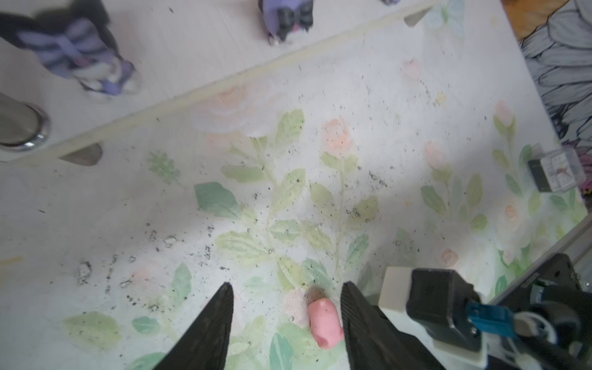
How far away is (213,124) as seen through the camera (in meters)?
0.228

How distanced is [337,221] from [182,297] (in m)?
0.178

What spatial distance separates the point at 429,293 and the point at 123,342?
24.6 centimetres

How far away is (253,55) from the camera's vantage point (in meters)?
0.180

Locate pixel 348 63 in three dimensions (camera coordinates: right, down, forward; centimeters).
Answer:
(8.3, -14.8, 28.8)

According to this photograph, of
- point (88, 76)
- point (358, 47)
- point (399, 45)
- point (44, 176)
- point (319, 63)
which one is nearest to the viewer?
point (88, 76)

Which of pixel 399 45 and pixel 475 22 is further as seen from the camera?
pixel 475 22

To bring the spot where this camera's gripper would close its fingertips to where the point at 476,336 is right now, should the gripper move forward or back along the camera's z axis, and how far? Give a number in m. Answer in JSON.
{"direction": "forward", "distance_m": 0.023}

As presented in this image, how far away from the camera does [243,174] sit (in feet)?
0.751

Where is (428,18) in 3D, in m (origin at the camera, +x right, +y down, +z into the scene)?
(0.234, -0.248, 0.345)

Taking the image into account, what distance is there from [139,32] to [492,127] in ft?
1.638

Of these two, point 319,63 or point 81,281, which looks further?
point 319,63

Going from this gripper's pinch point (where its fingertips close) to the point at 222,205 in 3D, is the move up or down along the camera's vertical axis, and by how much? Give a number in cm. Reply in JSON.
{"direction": "up", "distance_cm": 2.4}

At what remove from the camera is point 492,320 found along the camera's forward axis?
11.0cm

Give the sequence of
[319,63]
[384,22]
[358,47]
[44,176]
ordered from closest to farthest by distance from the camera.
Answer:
[44,176], [384,22], [319,63], [358,47]

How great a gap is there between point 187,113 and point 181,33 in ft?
0.245

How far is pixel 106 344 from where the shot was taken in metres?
0.178

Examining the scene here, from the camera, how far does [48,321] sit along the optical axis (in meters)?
0.171

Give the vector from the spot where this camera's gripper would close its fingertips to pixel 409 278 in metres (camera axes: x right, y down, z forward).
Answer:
(0.080, 0.011, 0.042)

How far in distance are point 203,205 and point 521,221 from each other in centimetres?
48.5

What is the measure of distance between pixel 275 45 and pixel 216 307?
191 mm

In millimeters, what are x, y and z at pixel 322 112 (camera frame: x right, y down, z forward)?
(43, -79, 266)

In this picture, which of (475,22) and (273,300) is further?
(475,22)

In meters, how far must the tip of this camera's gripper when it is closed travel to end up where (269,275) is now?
0.137

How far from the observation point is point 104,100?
0.145 metres

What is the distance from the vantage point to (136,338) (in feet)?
0.605

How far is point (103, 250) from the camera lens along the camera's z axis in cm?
18.7
